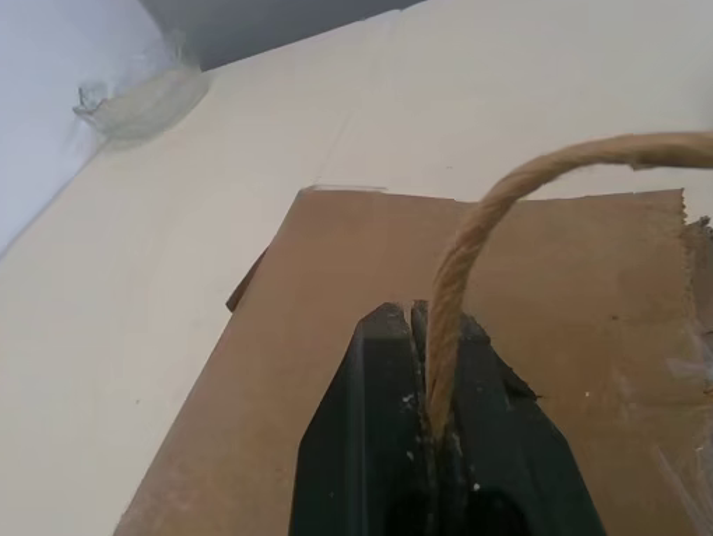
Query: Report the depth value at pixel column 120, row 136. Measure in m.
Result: 0.640 metres
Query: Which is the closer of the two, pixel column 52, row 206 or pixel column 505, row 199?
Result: pixel column 505, row 199
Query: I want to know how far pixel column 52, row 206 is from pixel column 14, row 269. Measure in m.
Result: 0.102 metres
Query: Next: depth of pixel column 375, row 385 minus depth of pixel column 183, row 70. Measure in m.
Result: -0.572 metres
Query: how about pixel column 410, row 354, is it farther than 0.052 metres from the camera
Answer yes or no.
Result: yes
